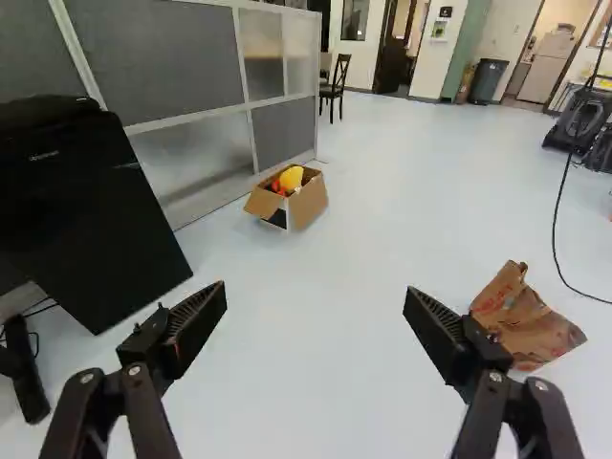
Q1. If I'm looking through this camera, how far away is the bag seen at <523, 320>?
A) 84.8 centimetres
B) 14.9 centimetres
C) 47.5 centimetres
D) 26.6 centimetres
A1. A

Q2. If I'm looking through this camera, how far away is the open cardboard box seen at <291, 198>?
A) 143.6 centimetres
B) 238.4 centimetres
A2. A

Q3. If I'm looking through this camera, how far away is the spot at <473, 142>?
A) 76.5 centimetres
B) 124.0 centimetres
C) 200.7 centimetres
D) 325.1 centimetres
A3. D

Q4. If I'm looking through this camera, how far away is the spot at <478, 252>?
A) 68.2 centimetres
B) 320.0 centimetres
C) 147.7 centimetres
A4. C

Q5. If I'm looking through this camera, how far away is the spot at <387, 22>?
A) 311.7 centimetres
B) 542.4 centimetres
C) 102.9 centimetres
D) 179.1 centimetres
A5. B

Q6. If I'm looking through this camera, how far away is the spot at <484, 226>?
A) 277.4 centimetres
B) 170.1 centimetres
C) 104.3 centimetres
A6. B

